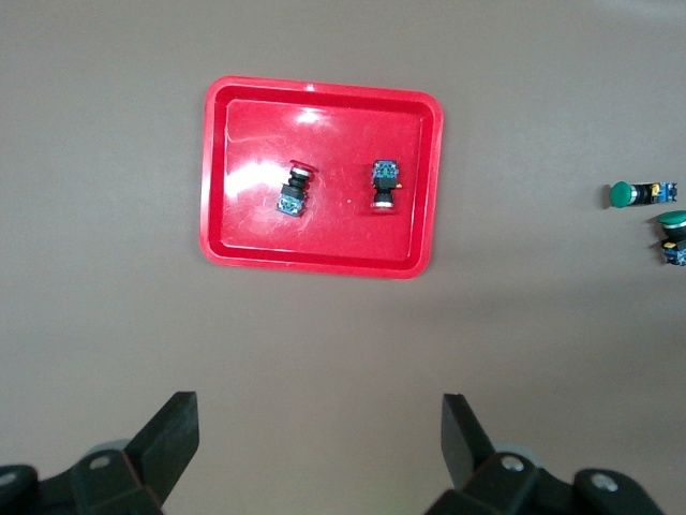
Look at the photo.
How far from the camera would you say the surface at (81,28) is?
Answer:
Around 0.583 metres.
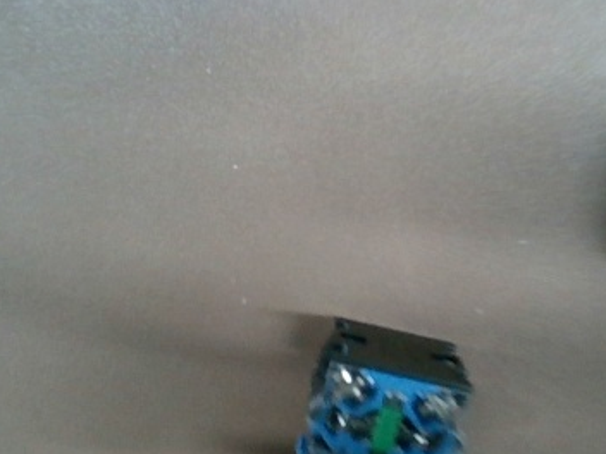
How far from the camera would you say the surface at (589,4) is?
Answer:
Around 0.148 metres.
